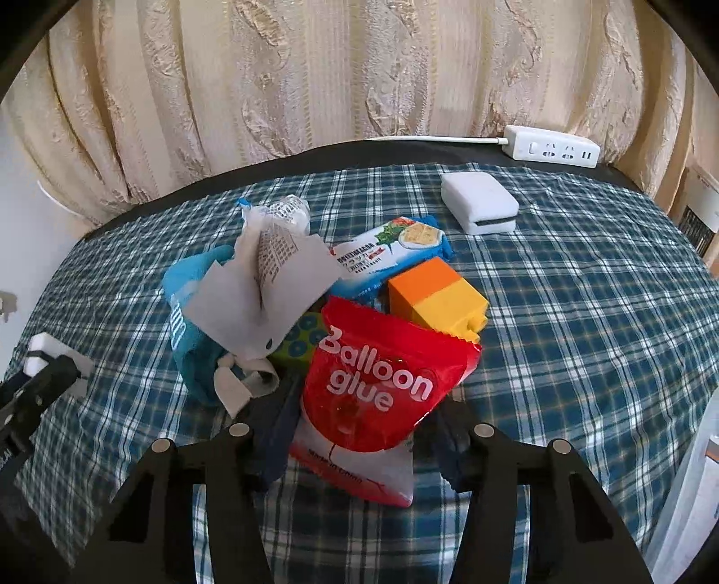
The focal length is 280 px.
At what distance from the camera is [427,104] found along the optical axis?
28.7cm

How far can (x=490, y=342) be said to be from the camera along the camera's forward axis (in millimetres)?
138

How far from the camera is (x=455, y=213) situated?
20.4 cm

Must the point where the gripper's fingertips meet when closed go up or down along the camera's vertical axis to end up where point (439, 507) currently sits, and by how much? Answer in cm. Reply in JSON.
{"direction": "down", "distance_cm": 4.9}

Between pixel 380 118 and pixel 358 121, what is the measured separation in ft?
0.098

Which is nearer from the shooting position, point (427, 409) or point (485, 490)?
point (485, 490)

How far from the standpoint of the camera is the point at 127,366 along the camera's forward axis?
15.5cm

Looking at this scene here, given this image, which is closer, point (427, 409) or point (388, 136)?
point (427, 409)

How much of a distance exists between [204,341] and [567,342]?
7.71 inches

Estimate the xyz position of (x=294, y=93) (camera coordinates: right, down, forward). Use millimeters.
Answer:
(-84, -272, 273)

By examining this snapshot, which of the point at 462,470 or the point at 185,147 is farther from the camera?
the point at 185,147

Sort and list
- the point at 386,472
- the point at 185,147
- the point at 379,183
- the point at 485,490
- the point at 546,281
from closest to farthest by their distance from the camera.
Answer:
the point at 485,490
the point at 386,472
the point at 546,281
the point at 379,183
the point at 185,147

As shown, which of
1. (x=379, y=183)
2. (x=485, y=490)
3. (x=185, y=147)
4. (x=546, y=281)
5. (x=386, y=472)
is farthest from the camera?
(x=185, y=147)

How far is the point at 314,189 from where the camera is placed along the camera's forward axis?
276 mm

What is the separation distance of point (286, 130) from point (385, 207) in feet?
0.713

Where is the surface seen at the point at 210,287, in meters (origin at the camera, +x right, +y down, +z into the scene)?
(-0.066, -0.008, 0.109)

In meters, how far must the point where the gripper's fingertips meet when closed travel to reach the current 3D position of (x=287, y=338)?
0.043

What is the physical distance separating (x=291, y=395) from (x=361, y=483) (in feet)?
0.134

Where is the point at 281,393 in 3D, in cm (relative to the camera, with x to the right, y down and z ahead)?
(-2.7, 3.0, 8.9)

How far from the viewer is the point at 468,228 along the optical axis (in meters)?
0.191

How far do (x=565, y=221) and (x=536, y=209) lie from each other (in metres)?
0.033

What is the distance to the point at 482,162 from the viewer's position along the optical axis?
0.930ft

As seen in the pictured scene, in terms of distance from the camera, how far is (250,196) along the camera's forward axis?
0.952 ft

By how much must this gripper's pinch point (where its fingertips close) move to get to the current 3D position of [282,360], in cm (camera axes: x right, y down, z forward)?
(-3.9, -0.9, 0.2)

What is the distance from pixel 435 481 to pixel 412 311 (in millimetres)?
78

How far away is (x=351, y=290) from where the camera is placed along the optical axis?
0.147 m

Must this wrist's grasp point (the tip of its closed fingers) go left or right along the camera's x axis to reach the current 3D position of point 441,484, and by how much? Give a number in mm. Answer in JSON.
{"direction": "right", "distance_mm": 34}
